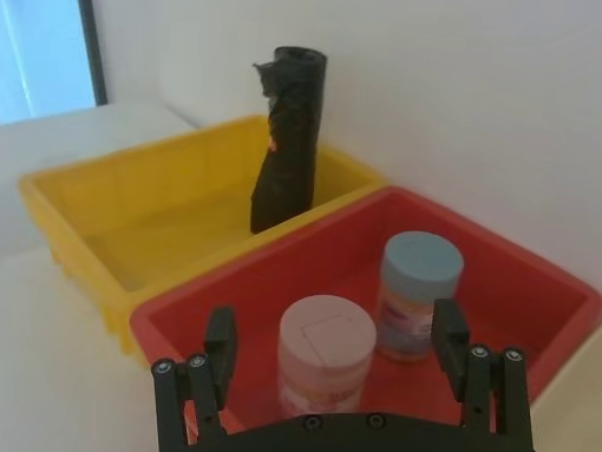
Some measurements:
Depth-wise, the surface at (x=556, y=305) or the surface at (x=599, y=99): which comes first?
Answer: the surface at (x=599, y=99)
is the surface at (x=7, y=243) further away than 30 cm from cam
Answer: yes
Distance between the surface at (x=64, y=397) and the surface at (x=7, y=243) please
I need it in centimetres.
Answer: 18.4 cm
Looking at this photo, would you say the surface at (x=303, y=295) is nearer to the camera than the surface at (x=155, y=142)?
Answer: yes
